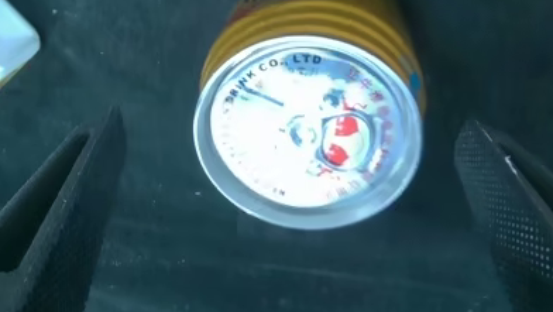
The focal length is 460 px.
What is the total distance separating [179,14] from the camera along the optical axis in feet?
0.638

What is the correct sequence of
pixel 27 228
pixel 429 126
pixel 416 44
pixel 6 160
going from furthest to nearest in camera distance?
1. pixel 6 160
2. pixel 429 126
3. pixel 416 44
4. pixel 27 228

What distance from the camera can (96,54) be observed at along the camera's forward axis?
0.210 metres

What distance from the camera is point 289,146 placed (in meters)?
0.119

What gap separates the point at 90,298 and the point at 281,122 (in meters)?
0.267

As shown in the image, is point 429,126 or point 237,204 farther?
point 429,126

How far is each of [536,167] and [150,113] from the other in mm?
171

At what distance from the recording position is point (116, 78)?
0.710 feet

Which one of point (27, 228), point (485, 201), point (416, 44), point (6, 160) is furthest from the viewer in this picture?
point (6, 160)

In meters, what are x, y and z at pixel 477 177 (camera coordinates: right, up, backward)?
(0.052, -0.005, -0.121)

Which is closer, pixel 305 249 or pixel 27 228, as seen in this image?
pixel 27 228

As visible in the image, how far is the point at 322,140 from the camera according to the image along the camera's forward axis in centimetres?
11.7

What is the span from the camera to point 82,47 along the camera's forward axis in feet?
0.687

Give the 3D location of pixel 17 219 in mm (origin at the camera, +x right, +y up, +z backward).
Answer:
(-49, -12, -84)

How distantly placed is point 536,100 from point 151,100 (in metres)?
0.172

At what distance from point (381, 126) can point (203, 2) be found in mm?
111

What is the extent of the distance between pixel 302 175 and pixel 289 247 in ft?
0.489

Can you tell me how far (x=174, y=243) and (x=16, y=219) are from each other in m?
0.197

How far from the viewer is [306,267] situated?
0.894ft

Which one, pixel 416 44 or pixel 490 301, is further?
pixel 490 301

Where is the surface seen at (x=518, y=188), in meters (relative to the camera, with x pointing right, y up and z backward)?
(0.053, -0.007, -0.103)

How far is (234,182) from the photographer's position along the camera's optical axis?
130 mm

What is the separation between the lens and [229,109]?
11.6cm
